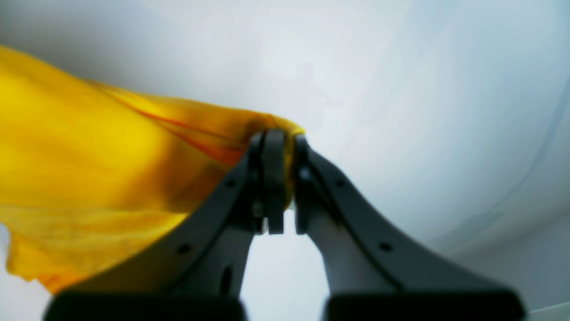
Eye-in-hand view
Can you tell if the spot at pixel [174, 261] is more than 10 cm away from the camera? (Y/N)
N.
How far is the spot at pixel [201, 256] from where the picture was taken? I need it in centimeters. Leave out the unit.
5.7
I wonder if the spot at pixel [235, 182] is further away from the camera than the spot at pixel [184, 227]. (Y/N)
Y.
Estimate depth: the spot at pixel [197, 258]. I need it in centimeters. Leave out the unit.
5.6
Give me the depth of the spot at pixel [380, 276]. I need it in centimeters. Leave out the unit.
5.1
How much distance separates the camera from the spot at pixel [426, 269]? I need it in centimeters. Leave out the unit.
5.2
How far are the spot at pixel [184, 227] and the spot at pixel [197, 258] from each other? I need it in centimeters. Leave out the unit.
1.3
